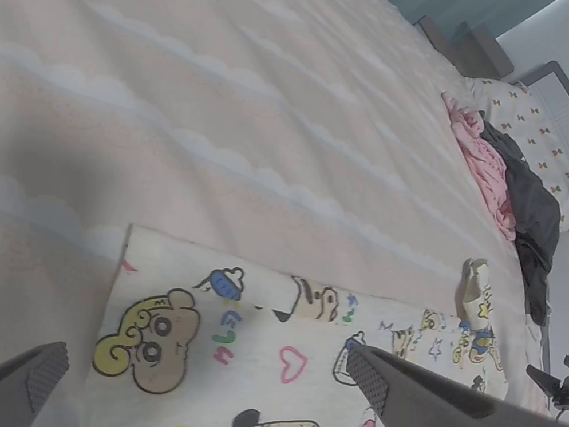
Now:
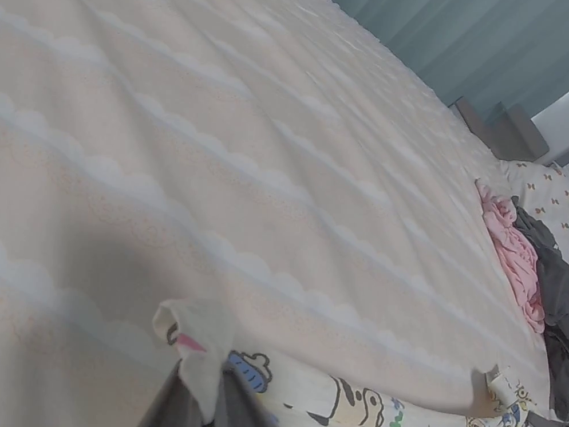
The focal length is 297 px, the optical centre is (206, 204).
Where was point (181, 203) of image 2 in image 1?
[151, 102]
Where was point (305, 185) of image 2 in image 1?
[276, 85]
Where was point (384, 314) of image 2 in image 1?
[366, 209]
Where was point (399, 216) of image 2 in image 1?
[371, 118]
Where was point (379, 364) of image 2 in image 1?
[367, 257]
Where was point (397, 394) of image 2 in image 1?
[387, 286]
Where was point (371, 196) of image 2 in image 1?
[342, 99]
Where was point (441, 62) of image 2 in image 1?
out of view
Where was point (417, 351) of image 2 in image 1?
[400, 246]
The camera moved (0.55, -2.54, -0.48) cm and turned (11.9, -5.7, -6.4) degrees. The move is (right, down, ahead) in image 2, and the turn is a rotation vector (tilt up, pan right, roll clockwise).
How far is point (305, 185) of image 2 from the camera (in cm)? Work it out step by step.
In image 1: (276, 85)
Lens distortion: too large to triangulate
Estimated depth ≈ 24.7 cm
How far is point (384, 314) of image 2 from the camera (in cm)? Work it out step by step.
In image 1: (366, 209)
Lens distortion: too large to triangulate
Estimated depth ≈ 22.2 cm
